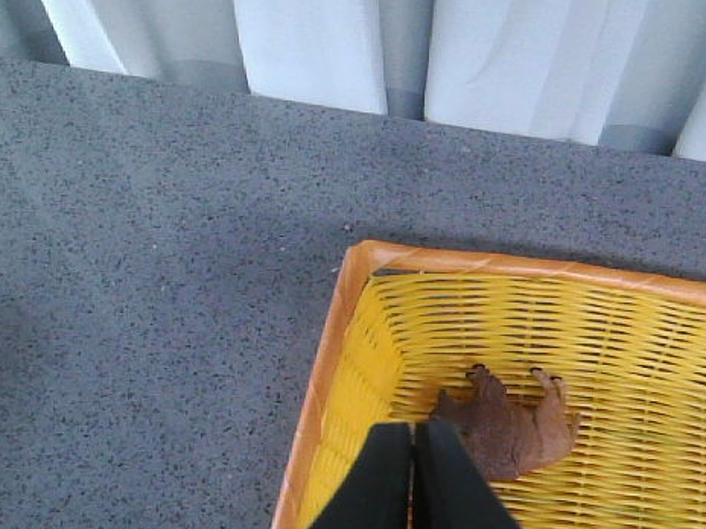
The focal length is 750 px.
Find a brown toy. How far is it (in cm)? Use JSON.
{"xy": [510, 438], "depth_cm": 40.0}
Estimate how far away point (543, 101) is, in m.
0.505
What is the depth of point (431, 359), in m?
0.434
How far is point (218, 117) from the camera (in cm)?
53.4
